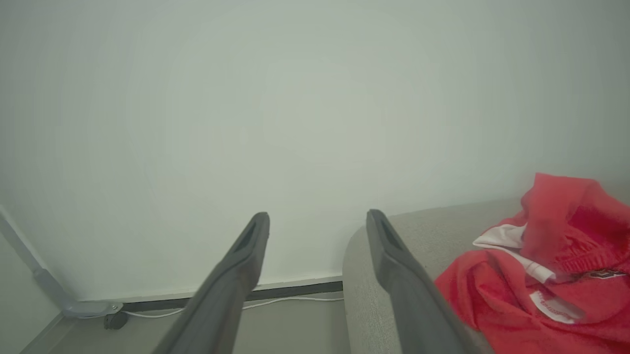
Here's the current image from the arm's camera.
- the clothing @ <517, 295> distance to camera: 21 centimetres
- spatial distance the clothing @ <517, 295> to the spot at pixel <134, 284>: 101 centimetres
- the spot at pixel <82, 179> observed depth: 63 centimetres
- the spot at pixel <65, 55> depth (from camera): 50 centimetres
- depth to the spot at pixel <313, 133>: 59 centimetres
- measured distance the spot at pixel <313, 133> to the spot at pixel <82, 179>: 62 centimetres
